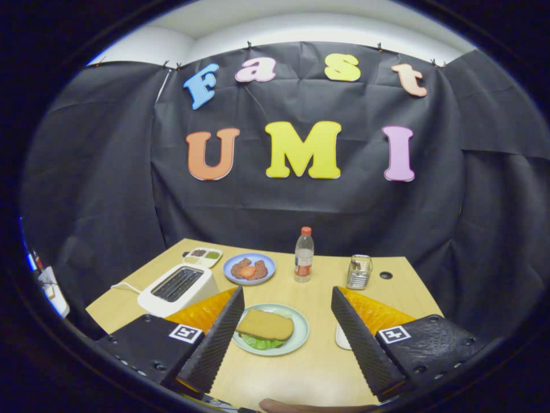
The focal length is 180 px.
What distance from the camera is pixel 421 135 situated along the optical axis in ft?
2.015

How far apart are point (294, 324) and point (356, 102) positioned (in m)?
1.036

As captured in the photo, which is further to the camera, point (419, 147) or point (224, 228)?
point (224, 228)

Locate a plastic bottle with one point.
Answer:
(304, 254)

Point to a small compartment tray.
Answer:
[202, 256]

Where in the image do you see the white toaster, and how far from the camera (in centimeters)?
[179,288], 33.4 centimeters

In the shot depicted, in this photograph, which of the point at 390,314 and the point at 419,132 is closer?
the point at 390,314

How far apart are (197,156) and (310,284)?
2.956ft

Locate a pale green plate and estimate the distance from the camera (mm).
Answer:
(298, 333), 346 mm

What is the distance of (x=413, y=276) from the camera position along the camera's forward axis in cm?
51.4

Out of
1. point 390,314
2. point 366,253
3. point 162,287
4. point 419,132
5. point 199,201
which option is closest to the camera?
point 390,314

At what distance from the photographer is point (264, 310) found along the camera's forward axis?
0.437m

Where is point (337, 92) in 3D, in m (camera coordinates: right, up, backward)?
(0.286, 0.648, -0.700)

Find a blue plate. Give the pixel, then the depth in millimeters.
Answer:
(249, 268), 650 millimeters

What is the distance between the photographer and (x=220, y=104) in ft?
2.768

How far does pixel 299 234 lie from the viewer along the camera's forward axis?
0.911 meters

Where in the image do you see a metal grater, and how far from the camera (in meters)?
[359, 272], 0.535 meters

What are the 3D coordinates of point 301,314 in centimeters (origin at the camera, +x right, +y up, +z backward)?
(6.1, -32.3, -40.1)

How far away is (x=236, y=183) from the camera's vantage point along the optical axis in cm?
92.5

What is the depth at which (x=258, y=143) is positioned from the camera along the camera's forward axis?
0.859 meters

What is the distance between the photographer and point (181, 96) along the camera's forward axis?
85.5 centimetres

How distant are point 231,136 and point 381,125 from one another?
0.751 m

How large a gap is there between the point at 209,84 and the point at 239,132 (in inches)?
18.34
